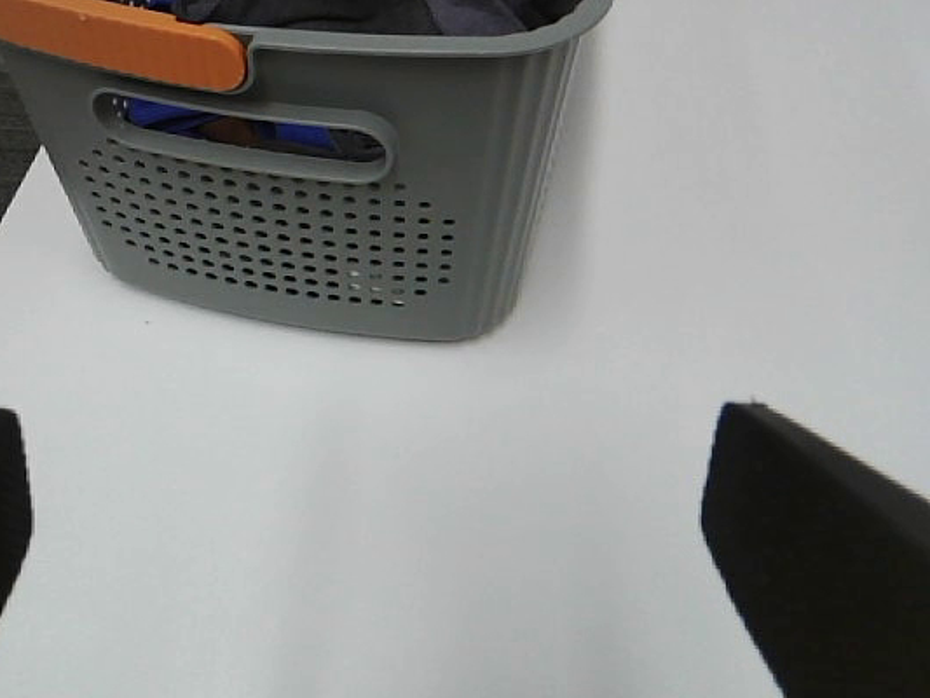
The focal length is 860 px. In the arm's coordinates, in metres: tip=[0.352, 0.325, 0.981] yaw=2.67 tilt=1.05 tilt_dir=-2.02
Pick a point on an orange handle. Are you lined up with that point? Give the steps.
Orange handle: at (75, 11)
Going straight down, the gripper lands: below the image
Offset right in the image ≈ -0.100 m
Offset up in the image ≈ 0.199 m
Image right, in the arm's axes = (cos(yaw), sin(yaw)) = (cos(2.67), sin(2.67)) = (-0.891, 0.454)
Image up, in the arm's axes = (-sin(yaw), cos(yaw)) = (-0.454, -0.891)
Move = offset right × image right + offset up × image up = -0.100 × (-0.891, 0.454) + 0.199 × (-0.454, -0.891) = (-0.001, -0.223) m
Target = tip + move = (0.352, 0.325) + (-0.001, -0.223) = (0.351, 0.102) m
Length of the move = √((-0.001)² + (-0.223)²) = 0.223 m
Lined up (within 0.02 m)? 0.223 ≥ 0.02, so no
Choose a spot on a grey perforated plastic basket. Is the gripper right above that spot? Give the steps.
Grey perforated plastic basket: at (320, 236)
Going straight down, the gripper lands: below the image
Offset right in the image ≈ -0.021 m
Offset up in the image ≈ 0.187 m
Image right, in the arm's axes = (cos(yaw), sin(yaw)) = (cos(2.67), sin(2.67)) = (-0.891, 0.454)
Image up, in the arm's axes = (-sin(yaw), cos(yaw)) = (-0.454, -0.891)
Move = offset right × image right + offset up × image up = -0.021 × (-0.891, 0.454) + 0.187 × (-0.454, -0.891) = (-0.066, -0.176) m
Target = tip + move = (0.352, 0.325) + (-0.066, -0.176) = (0.286, 0.149) m
Length of the move = √((-0.066)² + (-0.176)²) = 0.188 m
Lined up (within 0.02 m)? 0.188 ≥ 0.02, so no
